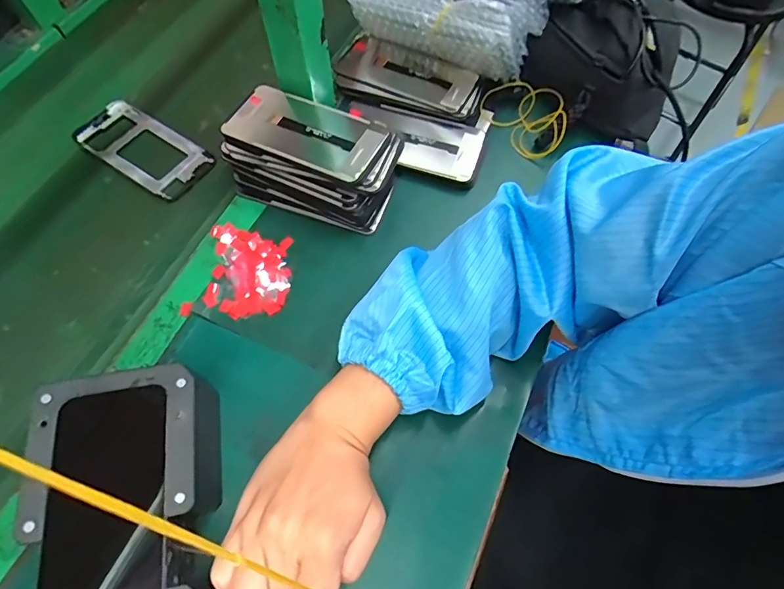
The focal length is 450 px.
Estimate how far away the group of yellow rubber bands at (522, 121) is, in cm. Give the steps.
Edge pixels: (492, 87), (552, 153)
Physical span ≈ 9.8 cm
Apparent span = √((552 − 492)² + (153 − 87)²) = 89 px
Distance = focal length × physical span / apparent span = 450 × 9.8 / 89 = 49.6 cm
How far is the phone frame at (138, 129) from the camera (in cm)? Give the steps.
Edge pixels: (93, 117), (195, 183)
Physical span ≈ 13.5 cm
Apparent span = √((195 − 93)² + (183 − 117)²) = 121 px
Distance = focal length × physical span / apparent span = 450 × 13.5 / 121 = 50.2 cm
